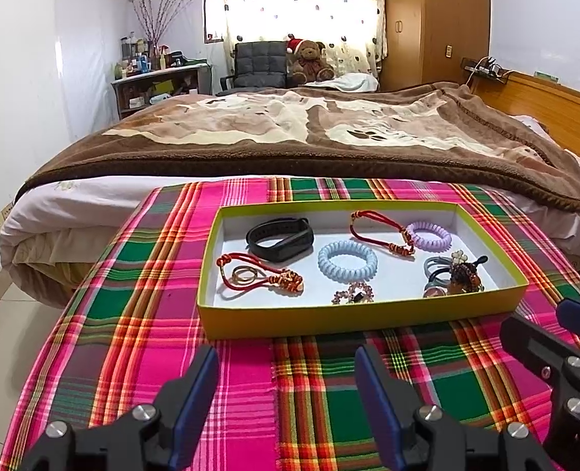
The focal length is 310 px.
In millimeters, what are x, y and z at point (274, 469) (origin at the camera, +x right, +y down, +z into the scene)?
(-8, 127, 135)

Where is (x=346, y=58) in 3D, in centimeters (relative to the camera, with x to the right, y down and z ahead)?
(48.5, -153.7, 235.0)

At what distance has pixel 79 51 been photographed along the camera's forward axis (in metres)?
1.45

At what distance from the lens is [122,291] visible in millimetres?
256

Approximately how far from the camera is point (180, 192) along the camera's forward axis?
427 millimetres

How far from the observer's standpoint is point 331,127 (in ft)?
3.41

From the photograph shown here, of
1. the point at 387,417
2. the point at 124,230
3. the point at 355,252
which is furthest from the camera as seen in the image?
the point at 124,230

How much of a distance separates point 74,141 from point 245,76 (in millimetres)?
1402

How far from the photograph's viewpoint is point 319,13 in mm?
2157

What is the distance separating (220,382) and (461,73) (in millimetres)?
2299

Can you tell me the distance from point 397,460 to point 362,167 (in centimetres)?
57.1

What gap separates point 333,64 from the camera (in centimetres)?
237.9

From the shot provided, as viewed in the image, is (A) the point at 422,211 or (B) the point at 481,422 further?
(A) the point at 422,211

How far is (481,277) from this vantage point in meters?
0.27

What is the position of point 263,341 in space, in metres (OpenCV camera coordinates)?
(-0.019, 0.076, 0.215)

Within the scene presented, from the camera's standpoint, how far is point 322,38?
2.28m

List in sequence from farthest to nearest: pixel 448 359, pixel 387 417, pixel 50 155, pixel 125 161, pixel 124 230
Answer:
pixel 50 155 → pixel 125 161 → pixel 124 230 → pixel 448 359 → pixel 387 417

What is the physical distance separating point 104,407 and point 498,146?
51.97 inches

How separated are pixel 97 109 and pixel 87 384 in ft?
7.53

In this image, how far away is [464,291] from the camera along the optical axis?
0.24 metres

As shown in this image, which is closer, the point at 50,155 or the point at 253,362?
the point at 253,362

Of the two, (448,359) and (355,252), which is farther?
(355,252)

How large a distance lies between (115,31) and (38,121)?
4.017 feet
